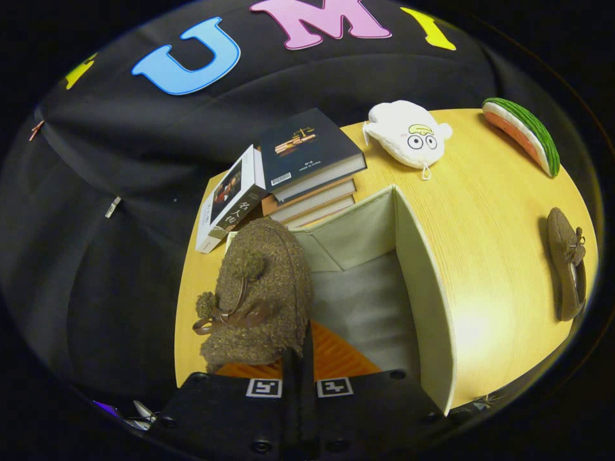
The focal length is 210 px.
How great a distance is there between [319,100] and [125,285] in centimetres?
102.6

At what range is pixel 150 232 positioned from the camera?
73.6cm

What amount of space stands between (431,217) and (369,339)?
0.25m

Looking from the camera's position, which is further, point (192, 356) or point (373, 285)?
point (192, 356)

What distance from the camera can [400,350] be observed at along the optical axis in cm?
22.3

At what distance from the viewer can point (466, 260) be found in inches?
10.18

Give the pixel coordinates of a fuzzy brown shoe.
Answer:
[259, 291]

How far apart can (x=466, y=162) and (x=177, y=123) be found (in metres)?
0.81

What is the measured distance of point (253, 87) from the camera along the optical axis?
46.4 cm

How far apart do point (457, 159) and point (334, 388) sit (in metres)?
0.50

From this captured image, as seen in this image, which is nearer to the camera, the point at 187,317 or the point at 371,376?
the point at 371,376

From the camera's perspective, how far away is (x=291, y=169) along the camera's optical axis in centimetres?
32.6

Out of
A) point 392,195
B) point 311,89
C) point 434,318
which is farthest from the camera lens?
point 311,89

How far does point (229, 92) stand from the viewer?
462 millimetres

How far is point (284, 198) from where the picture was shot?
1.117ft

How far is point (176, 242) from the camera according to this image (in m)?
0.85

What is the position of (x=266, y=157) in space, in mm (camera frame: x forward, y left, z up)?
(378, 77, 163)

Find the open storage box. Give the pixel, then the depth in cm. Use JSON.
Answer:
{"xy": [425, 275], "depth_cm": 15.7}

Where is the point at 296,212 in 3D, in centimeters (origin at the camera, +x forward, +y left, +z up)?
(36.4, 1.8, 3.6)
